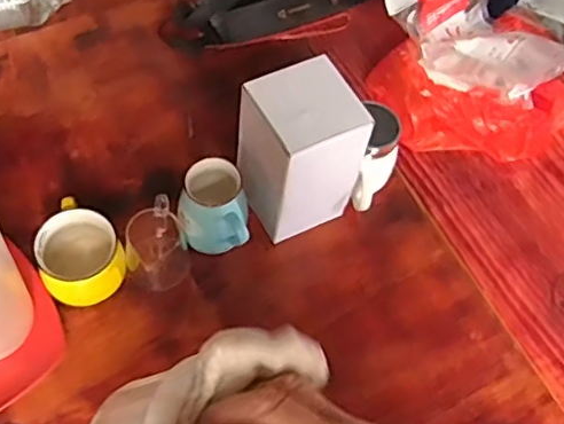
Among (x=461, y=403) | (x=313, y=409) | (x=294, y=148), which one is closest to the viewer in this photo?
(x=313, y=409)

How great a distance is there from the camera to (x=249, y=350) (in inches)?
12.45

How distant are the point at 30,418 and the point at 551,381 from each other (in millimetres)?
593

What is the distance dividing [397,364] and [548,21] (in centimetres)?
62.3

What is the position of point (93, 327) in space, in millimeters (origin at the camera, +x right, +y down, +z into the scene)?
(-218, 133, 768)

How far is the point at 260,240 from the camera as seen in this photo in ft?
2.736

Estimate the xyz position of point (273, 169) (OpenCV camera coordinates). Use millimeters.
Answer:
(-10, -48, 739)

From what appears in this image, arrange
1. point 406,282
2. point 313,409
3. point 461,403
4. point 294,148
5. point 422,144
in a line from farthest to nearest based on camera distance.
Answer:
point 422,144
point 406,282
point 461,403
point 294,148
point 313,409

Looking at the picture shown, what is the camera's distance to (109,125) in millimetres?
909

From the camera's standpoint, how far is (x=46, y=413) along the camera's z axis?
72.3cm

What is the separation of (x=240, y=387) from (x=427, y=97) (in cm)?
68.7

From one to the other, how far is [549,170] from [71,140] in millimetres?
658

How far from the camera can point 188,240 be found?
2.636 ft

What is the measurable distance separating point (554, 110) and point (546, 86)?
0.051m

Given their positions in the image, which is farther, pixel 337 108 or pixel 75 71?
pixel 75 71

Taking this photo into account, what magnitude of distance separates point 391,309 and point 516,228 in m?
0.219

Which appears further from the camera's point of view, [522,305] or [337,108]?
[522,305]

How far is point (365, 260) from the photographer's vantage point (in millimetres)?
837

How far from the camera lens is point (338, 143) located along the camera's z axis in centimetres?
70.7

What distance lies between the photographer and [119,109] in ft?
3.030

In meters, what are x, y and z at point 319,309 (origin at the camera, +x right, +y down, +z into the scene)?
(0.044, 0.115, 0.786)

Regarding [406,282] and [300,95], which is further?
[406,282]

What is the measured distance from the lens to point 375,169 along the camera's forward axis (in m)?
0.812
